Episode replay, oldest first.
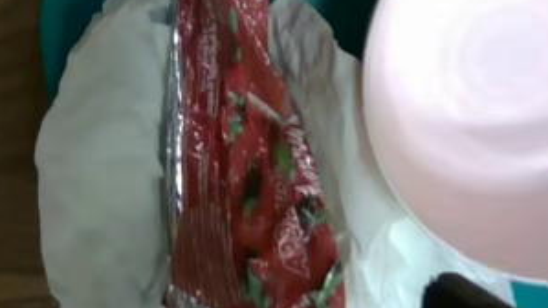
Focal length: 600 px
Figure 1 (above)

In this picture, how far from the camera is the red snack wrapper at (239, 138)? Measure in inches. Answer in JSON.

{"value_in": 7.5}

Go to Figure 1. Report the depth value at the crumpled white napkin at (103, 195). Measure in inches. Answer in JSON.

{"value_in": 7.5}

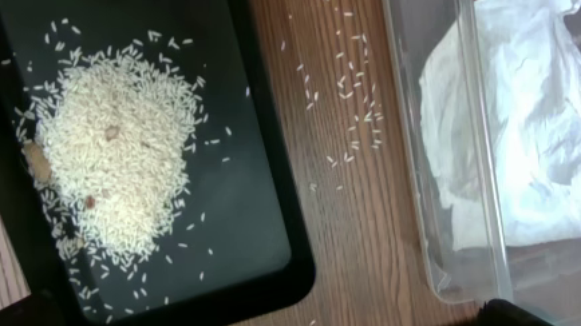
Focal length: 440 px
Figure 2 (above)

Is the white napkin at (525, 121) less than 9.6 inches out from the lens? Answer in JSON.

{"value": false}

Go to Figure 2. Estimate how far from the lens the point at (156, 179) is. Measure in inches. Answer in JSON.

{"value_in": 12.4}

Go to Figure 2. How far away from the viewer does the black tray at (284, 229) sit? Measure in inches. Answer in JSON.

{"value_in": 13.5}

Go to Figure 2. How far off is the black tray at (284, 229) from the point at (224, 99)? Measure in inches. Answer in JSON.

{"value_in": 4.4}

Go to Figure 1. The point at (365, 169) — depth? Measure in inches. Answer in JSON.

{"value_in": 6.9}

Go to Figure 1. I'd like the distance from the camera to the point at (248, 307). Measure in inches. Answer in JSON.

{"value_in": 7.6}

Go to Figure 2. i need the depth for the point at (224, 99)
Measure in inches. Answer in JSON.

{"value_in": 12.5}

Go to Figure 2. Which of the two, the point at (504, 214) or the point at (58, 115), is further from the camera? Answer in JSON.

{"value": "point at (504, 214)"}

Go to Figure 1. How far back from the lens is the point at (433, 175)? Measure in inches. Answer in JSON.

{"value_in": 7.8}

